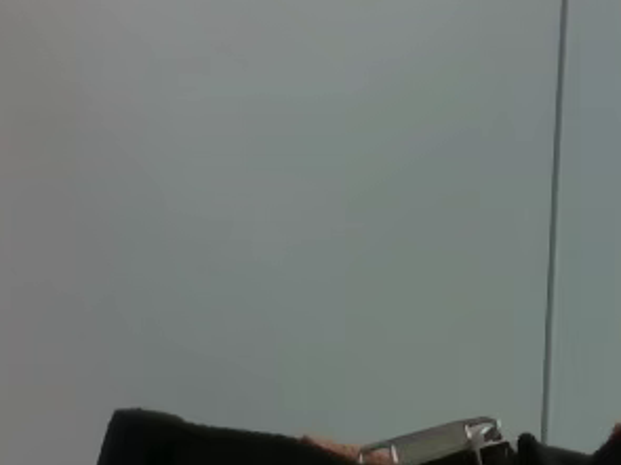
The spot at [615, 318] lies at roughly 74 cm from the camera.
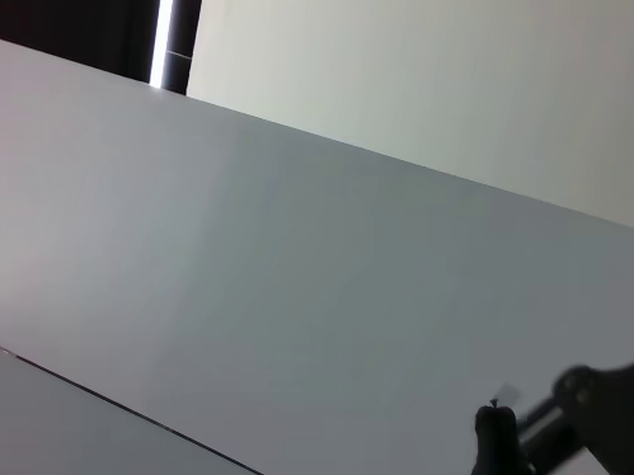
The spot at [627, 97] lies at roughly 228 cm from the camera.
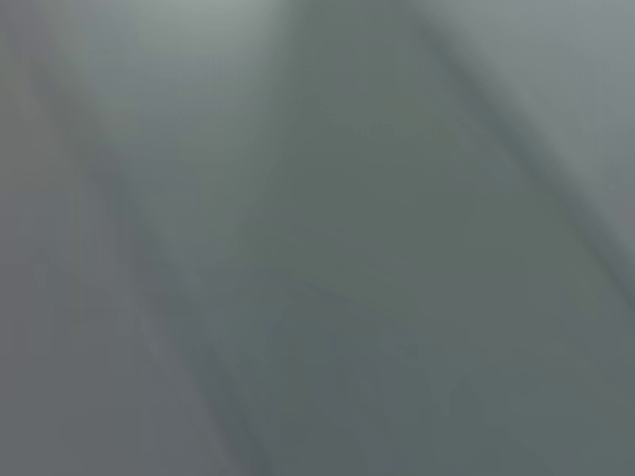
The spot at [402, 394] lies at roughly 77 cm from the camera.
